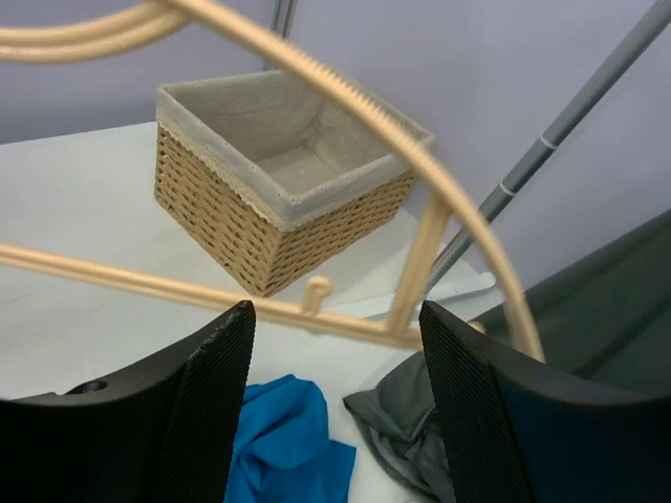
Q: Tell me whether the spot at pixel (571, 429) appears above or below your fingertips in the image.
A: Below.
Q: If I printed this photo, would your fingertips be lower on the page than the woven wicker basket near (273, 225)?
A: Yes.
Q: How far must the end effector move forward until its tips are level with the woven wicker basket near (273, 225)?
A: Approximately 252 millimeters.
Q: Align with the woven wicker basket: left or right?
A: Left.
